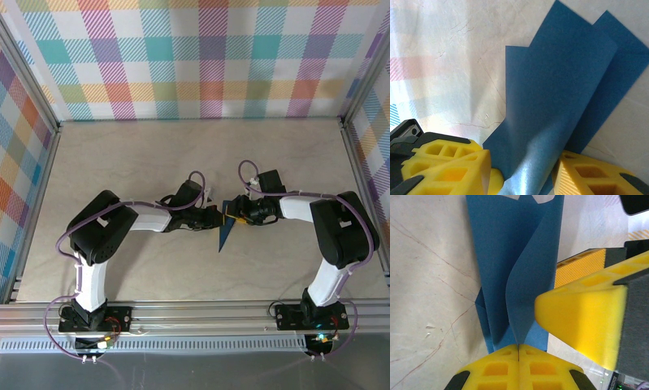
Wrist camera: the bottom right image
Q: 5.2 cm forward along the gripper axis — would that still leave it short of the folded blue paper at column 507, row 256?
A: no
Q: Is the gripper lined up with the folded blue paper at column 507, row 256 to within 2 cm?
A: no
